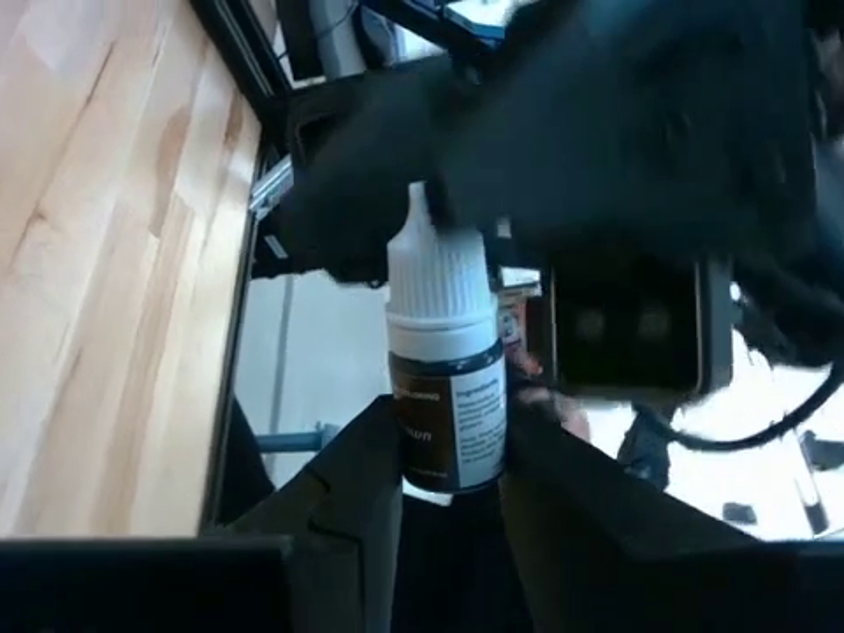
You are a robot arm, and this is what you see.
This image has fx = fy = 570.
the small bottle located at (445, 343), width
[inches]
0.6 inches
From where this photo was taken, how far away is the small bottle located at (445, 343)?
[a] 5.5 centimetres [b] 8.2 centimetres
b
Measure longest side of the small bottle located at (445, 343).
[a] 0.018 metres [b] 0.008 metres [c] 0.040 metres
c
